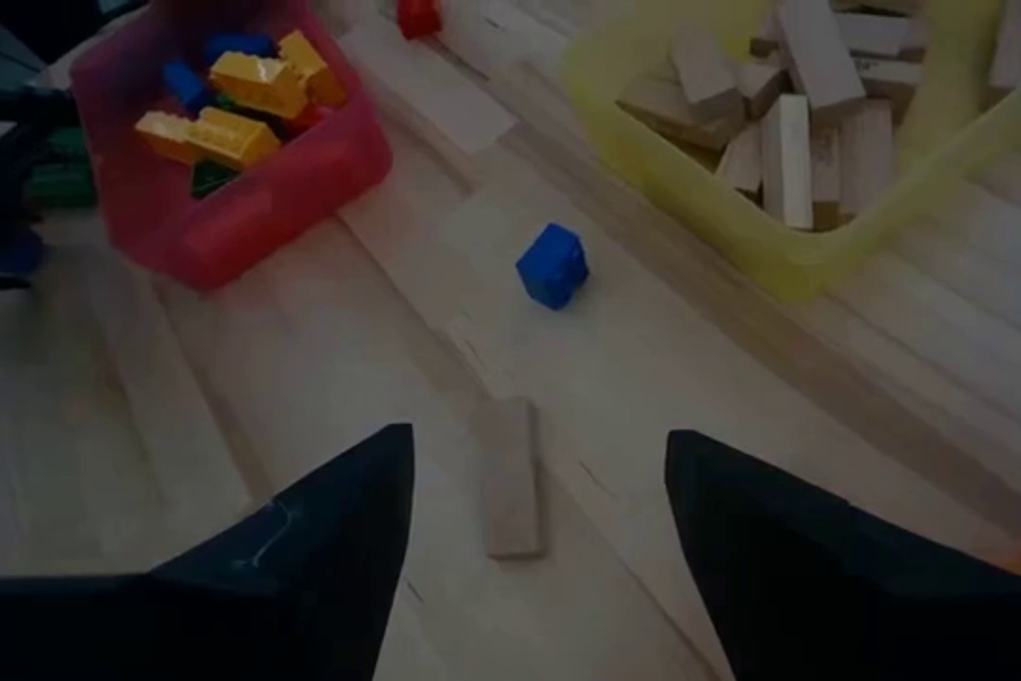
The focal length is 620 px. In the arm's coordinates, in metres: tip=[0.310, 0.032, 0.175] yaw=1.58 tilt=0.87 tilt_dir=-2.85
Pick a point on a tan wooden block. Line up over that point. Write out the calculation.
Tan wooden block: at (817, 57)
Spot straight below the gripper: (652, 568)
Gap right in the picture ≈ 0.115 m
Gap up in the picture ≈ 0.239 m
Picture right, in the arm's axes = (cos(yaw), sin(yaw)) = (cos(1.58), sin(1.58)) = (-0.009, 1.000)
Picture up, in the arm's axes = (-sin(yaw), cos(yaw)) = (-1.000, -0.009)
Move = gap right · picture right + gap up · picture up = 0.115 · (-0.009, 1.000) + 0.239 · (-1.000, -0.009) = (-0.240, 0.113) m
New position = tip + move = (0.310, 0.032) + (-0.240, 0.113) = (0.070, 0.145) m
Distance to move = √((-0.240)² + 0.113²) = 0.265 m
Already lined up (within 0.02 m)? 0.265 ≥ 0.02, so no
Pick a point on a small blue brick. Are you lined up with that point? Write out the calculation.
Small blue brick: at (553, 271)
Spot straight below the gripper: (652, 568)
Gap right in the picture ≈ -0.031 m
Gap up in the picture ≈ 0.143 m
Picture right, in the arm's axes = (cos(yaw), sin(yaw)) = (cos(1.58), sin(1.58)) = (-0.009, 1.000)
Picture up, in the arm's axes = (-sin(yaw), cos(yaw)) = (-1.000, -0.009)
Move = gap right · picture right + gap up · picture up = -0.031 · (-0.009, 1.000) + 0.143 · (-1.000, -0.009) = (-0.143, -0.032) m
New position = tip + move = (0.310, 0.032) + (-0.143, -0.032) = (0.167, 0.000) m
Distance to move = √((-0.143)² + (-0.032)²) = 0.147 m
Lined up (within 0.02 m)? 0.147 ≥ 0.02, so no
